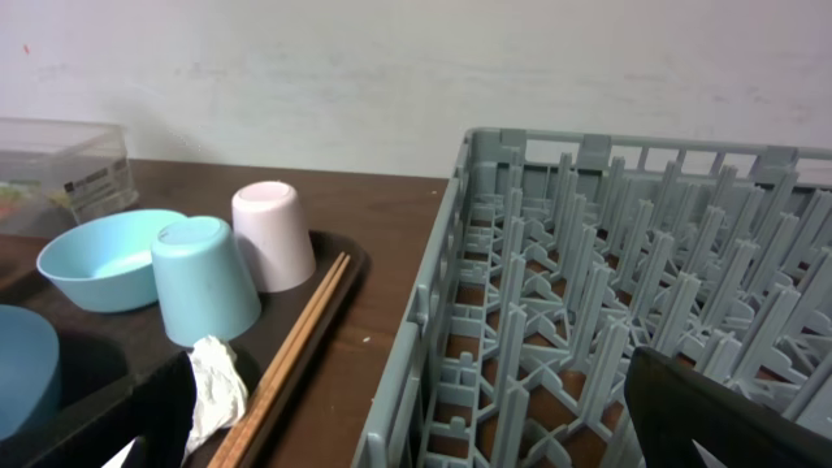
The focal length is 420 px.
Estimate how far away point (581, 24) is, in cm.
49.6
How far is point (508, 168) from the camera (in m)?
0.51
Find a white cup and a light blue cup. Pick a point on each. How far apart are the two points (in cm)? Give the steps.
White cup: at (269, 220), depth ≈ 35.6 cm
Light blue cup: at (209, 303), depth ≈ 31.3 cm
Gap in the image plane ≈ 7.0 cm
Depth gap = 35.6 - 31.3 = 4.3 cm
Distance = sqrt(gap in the image plane^2 + depth gap^2) = sqrt(7.0^2 + 4.3^2) = 8.2 cm
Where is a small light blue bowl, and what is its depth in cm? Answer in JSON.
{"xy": [94, 260], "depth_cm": 40.3}
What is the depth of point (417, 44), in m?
0.54
